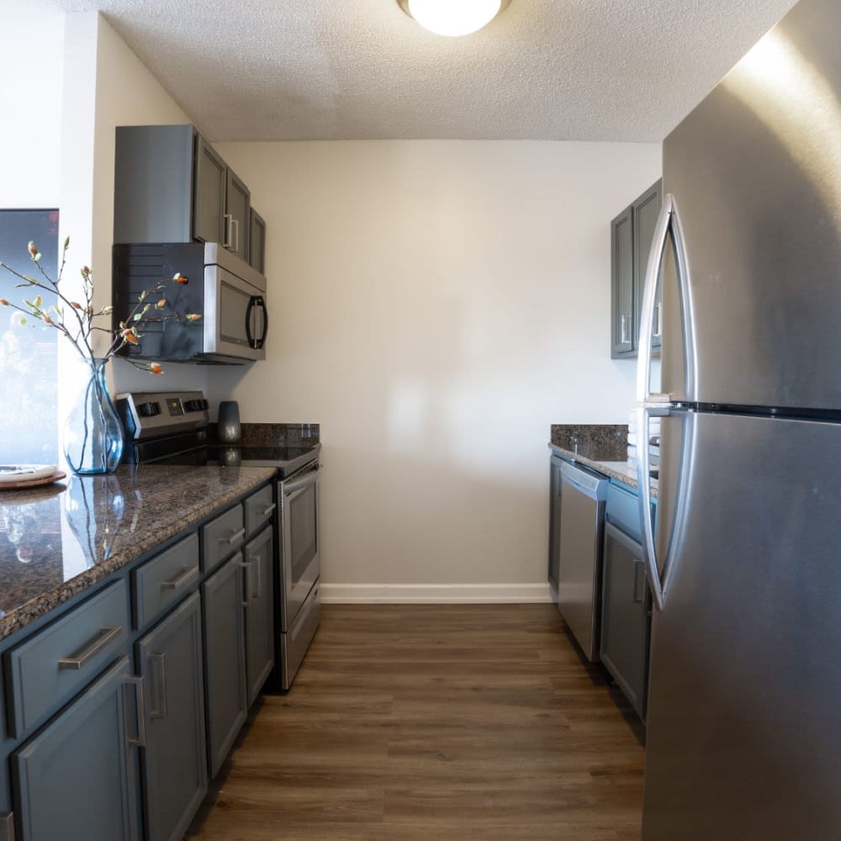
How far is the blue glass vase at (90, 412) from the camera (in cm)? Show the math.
Endpoints: (92, 362), (92, 475)
True span ≈ 38.1 cm
Apparent span = 475 - 362 = 113 px
Focal length ≈ 550 px
Distance = focal length · true span / apparent span = 550 · 38.1 / 113 = 185.4 cm
